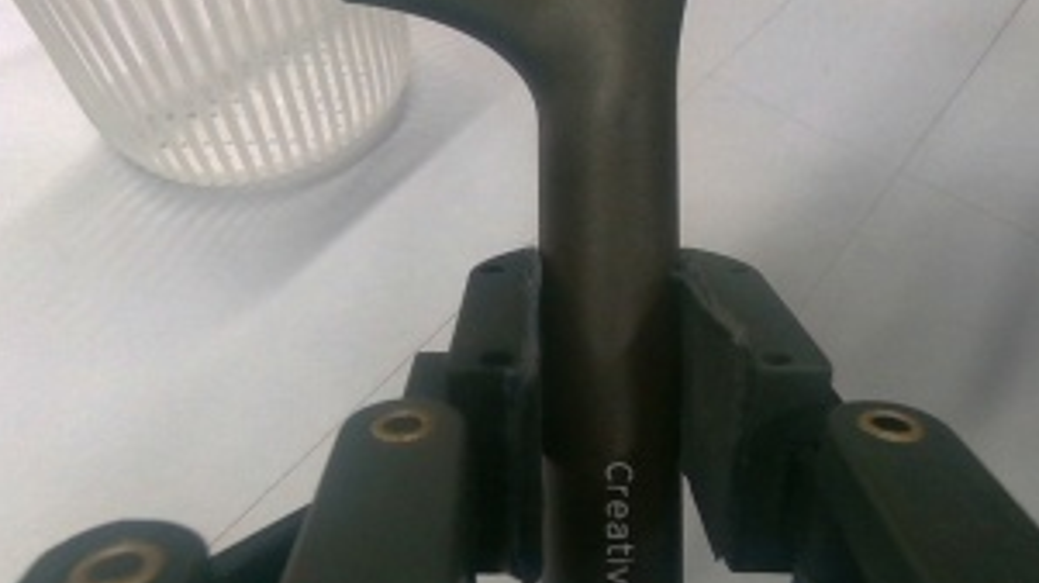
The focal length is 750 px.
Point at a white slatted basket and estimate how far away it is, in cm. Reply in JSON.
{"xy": [232, 74], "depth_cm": 23.4}
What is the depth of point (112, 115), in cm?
25.0
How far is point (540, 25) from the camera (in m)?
0.093
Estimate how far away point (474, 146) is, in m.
0.299
